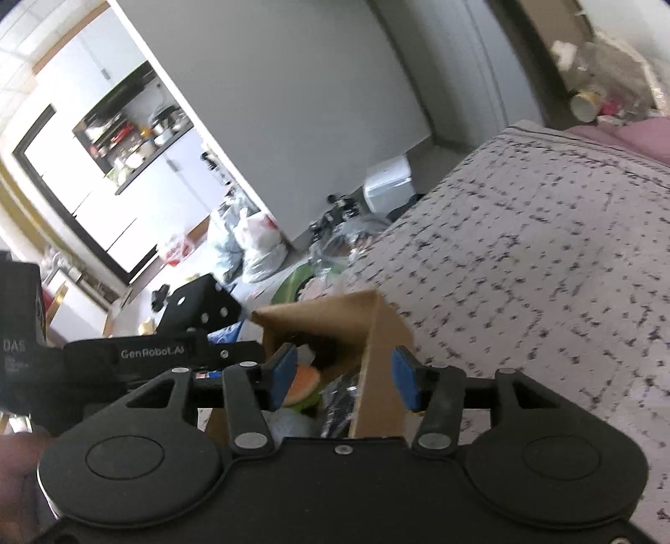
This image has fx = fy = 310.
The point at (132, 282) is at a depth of 2.52 m.
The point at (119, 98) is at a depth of 1.66 m.
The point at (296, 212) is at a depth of 1.33 m.
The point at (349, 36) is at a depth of 1.05 m.
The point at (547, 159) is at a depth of 0.36 m.
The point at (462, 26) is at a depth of 0.79 m.
